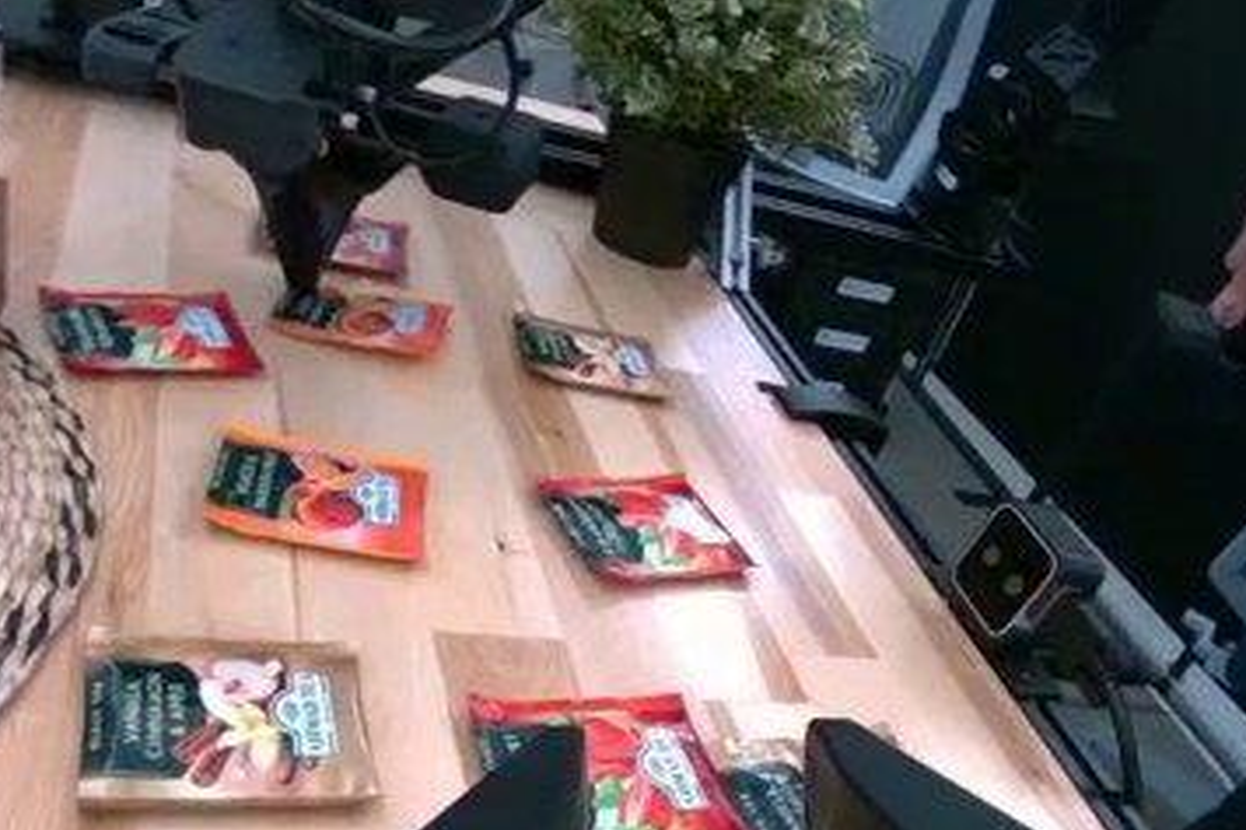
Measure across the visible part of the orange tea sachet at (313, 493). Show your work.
Actual span ≈ 7.4 cm
Opposite edges: (211, 473), (420, 515)
Apparent span = √((420 − 211)² + (515 − 473)²) = 213 px
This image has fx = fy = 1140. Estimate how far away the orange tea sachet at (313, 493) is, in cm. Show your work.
Depth = focal length × actual span ÷ apparent span = 1140 × 7.4 ÷ 213 = 39.6 cm
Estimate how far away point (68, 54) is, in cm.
61.4
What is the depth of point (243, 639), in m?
0.336
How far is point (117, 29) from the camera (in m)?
0.463
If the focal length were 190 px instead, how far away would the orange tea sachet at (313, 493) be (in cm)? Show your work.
Depth = focal length × actual span ÷ apparent span = 190 × 7.4 ÷ 213 = 6.6 cm
